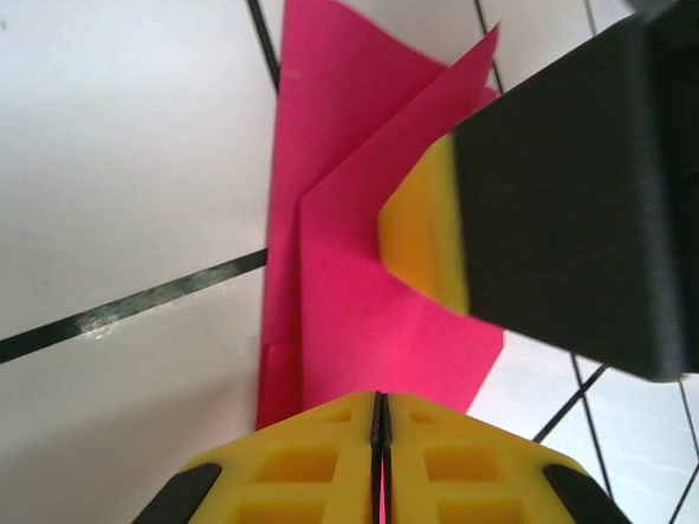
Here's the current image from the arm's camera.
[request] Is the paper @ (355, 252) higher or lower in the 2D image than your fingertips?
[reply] higher
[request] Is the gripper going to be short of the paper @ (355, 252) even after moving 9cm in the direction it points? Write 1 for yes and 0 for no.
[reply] 0
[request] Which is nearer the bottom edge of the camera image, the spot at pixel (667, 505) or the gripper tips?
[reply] the spot at pixel (667, 505)
